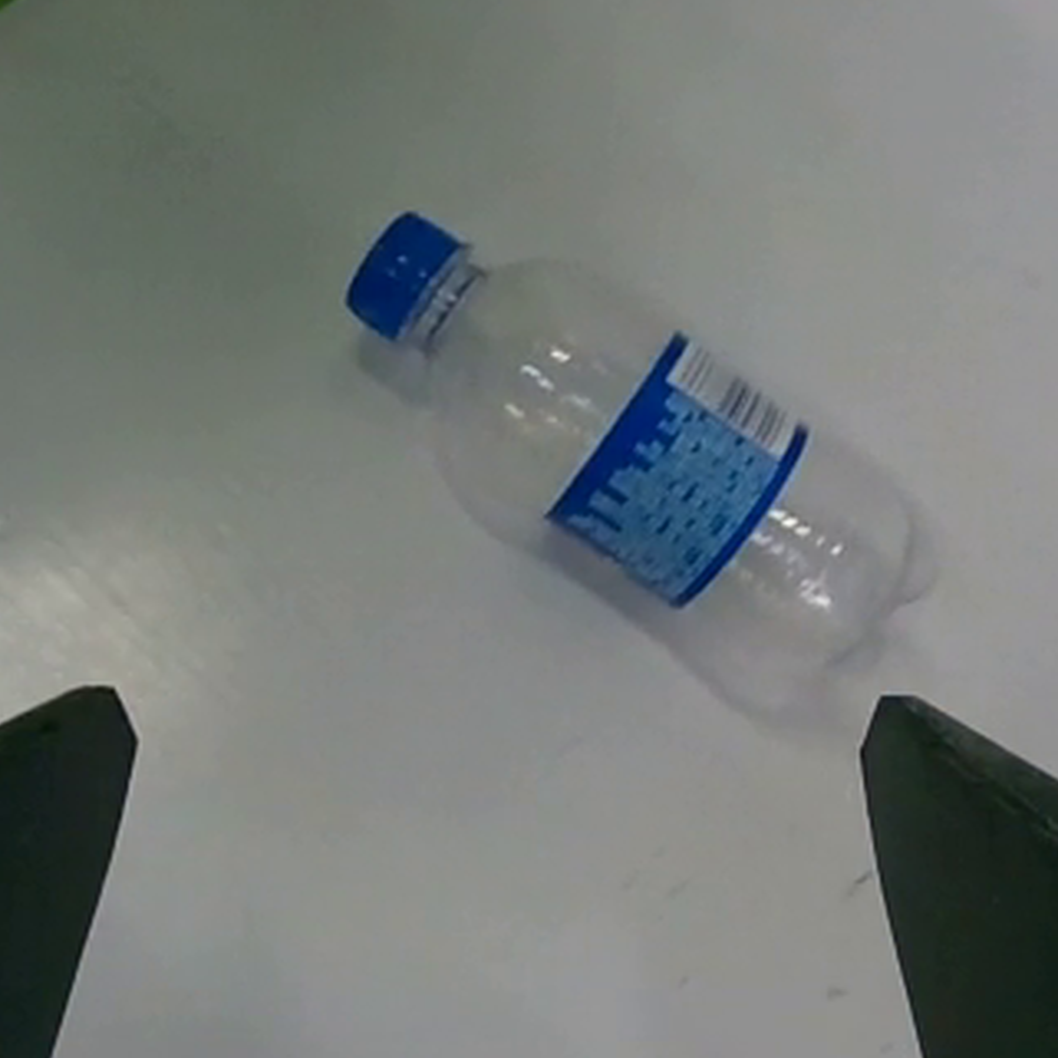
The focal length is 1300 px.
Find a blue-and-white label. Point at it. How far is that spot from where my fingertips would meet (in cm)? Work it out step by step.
Where the fingertips would meet: pixel (488, 723), depth ≈ 14.9 cm
Blue-and-white label: pixel (697, 453), depth ≈ 29.9 cm
Ahead = object depth - fingertip depth = 29.9 - 14.9 = 15.0 cm
Right of the fingertips ≈ 4.2 cm
Down from the fingertips ≈ -4.3 cm
Straight-line distance = √(ahead² + right² + down²) = √(15.0² + 4.2² + (-4.3)²) = 16.2 cm
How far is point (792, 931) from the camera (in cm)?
34.1
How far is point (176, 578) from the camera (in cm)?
32.6
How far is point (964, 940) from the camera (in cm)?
11.3
